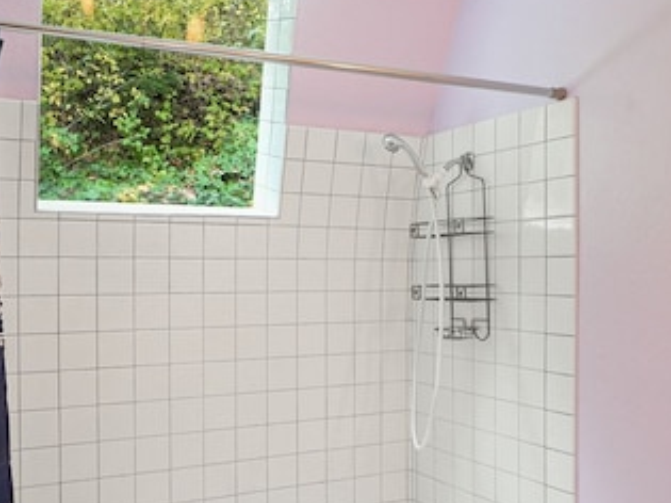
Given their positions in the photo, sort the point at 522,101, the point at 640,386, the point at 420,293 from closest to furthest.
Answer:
the point at 640,386 → the point at 522,101 → the point at 420,293

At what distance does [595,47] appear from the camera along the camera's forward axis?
2193 mm

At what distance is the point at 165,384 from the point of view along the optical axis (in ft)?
8.34

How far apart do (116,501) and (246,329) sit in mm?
720

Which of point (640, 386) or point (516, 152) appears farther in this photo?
point (516, 152)

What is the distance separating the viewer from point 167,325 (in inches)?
100

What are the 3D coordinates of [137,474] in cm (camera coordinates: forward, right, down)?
(249, -66, 75)

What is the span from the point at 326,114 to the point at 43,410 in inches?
55.2

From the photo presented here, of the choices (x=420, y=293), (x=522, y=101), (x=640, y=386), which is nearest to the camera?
(x=640, y=386)

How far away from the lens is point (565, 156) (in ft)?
7.42

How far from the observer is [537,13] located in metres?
2.41

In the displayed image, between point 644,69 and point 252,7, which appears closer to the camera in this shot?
point 644,69

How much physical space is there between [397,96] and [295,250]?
70 centimetres

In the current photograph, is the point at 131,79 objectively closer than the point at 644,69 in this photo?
No

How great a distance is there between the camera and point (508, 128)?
8.20 ft

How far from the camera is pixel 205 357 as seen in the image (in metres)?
2.61

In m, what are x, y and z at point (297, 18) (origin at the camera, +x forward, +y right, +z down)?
(2.62, -0.13, -0.80)

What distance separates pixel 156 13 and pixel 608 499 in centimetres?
208

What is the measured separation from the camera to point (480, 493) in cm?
257

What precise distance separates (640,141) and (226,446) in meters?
1.67

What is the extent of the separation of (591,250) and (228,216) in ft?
4.02

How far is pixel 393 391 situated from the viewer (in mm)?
2957

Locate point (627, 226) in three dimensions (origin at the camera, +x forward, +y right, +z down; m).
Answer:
(2.06, 0.80, -0.07)
